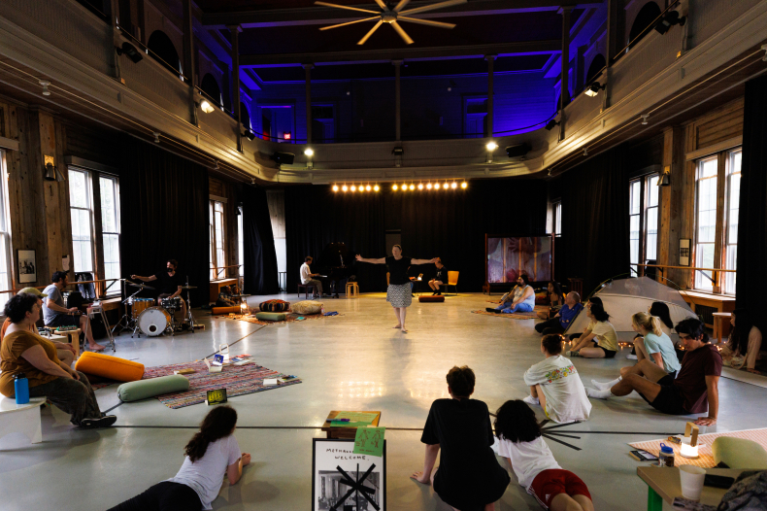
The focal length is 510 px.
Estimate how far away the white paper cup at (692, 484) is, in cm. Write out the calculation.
Edges: (692, 465), (692, 500)
Actual size ≈ 11.1 cm
Apparent size = 500 - 465 = 35 px
Distance = focal length · actual size / apparent size = 510 · 11.1 / 35 = 161.7 cm
